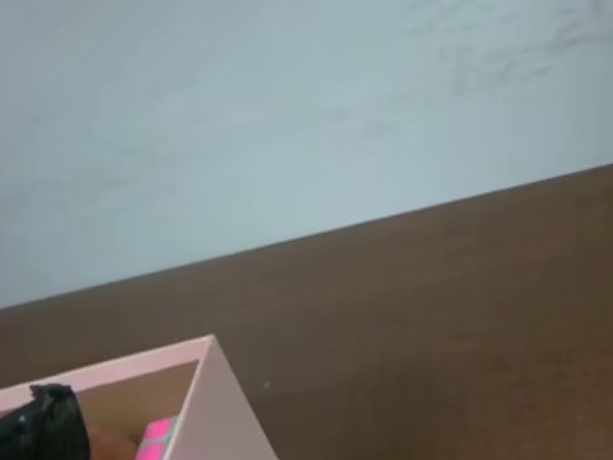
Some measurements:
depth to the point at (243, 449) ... 34.9 centimetres
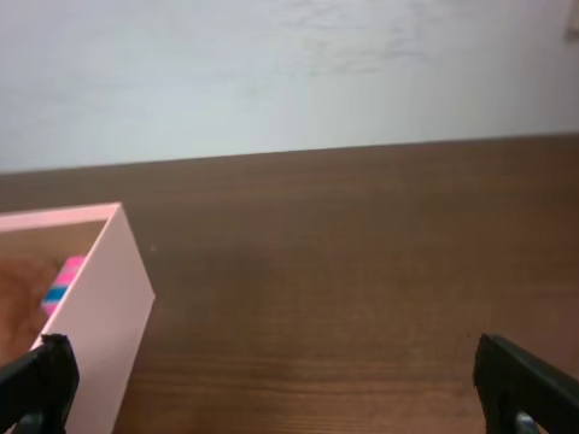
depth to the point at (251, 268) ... 38.4 centimetres
